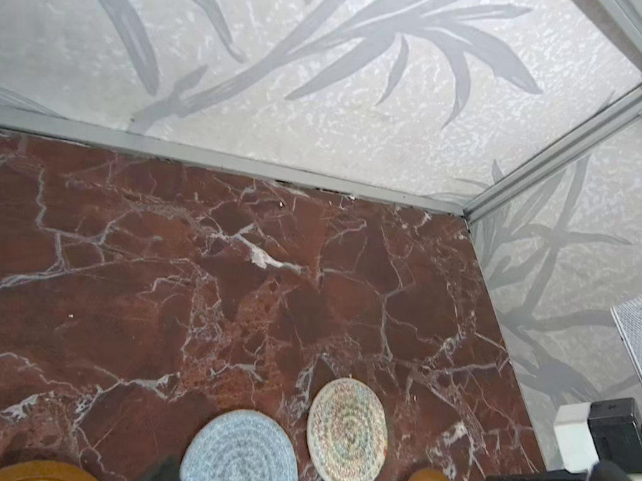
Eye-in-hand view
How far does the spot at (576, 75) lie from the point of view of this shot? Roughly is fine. The spot at (576, 75) sits about 54 centimetres away.
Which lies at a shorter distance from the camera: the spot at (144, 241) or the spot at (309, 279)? That would be the spot at (144, 241).
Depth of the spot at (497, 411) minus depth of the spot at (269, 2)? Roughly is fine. 21 centimetres farther.
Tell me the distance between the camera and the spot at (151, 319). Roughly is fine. That's 40 centimetres.
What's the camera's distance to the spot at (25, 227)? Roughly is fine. 38 centimetres from the camera.
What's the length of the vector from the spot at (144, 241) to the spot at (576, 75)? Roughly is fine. About 58 centimetres.
